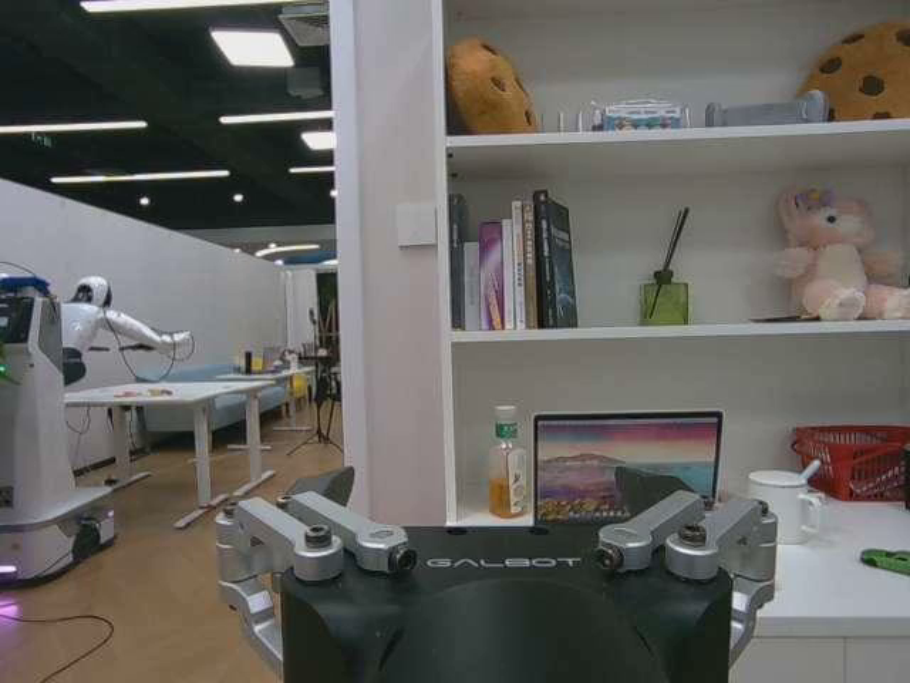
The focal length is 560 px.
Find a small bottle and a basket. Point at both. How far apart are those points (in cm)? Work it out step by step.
Small bottle: at (506, 456), depth ≈ 100.7 cm
Basket: at (860, 458), depth ≈ 102.6 cm
Gap in the image plane ≈ 65.6 cm
Depth gap = 102.6 - 100.7 = 1.9 cm
Straight-line distance = √(gap in the image plane² + depth gap²) = √(65.6² + 1.9²) = 65.6 cm
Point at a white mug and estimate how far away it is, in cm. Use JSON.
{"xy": [782, 490], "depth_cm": 86.1}
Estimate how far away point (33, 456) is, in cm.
247.5
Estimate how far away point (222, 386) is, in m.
3.71
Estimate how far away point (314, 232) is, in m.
5.97
